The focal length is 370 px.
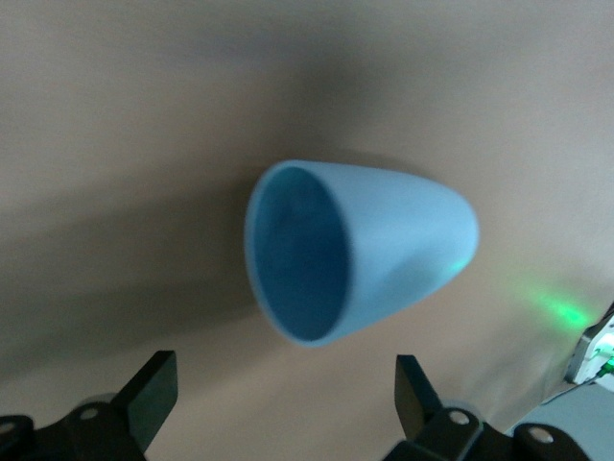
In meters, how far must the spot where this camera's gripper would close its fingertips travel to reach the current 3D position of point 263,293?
0.04

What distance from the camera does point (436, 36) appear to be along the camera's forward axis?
0.19 m

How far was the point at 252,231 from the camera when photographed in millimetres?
177

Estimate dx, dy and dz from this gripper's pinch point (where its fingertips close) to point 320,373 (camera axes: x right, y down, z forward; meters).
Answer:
(0.018, 0.041, 0.112)

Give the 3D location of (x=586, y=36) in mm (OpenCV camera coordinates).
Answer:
(187, -134, 250)

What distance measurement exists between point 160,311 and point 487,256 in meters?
0.27

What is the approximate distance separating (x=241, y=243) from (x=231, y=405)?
0.403 feet

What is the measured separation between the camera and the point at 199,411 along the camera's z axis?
0.751 feet

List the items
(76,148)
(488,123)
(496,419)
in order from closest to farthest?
(76,148) → (488,123) → (496,419)

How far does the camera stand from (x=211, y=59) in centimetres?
14.1

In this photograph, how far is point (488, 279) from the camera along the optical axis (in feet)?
1.13

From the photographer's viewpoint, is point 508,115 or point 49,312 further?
point 508,115

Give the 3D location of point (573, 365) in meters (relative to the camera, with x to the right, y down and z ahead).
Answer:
(0.476, 0.236, 0.666)

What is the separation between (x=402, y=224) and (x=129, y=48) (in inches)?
4.74

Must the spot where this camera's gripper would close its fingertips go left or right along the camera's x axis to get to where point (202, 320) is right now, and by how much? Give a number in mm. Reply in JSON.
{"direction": "left", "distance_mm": 46}

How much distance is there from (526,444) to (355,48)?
161mm

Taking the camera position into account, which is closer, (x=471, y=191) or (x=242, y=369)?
(x=242, y=369)

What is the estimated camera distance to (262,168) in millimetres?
173

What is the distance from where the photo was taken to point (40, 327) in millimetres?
156

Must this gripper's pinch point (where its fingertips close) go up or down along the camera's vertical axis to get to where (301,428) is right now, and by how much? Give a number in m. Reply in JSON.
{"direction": "down", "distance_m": 0.095}

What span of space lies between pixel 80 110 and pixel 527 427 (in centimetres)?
17.0

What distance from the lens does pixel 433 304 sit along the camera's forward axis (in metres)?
0.31

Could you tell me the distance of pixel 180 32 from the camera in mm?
132

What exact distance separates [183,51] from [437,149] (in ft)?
0.51

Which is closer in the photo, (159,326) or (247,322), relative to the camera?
(159,326)

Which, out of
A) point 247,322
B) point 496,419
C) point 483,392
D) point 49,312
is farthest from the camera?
point 496,419

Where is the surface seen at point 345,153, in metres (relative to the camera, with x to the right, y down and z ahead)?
(0.019, -0.042, 0.194)
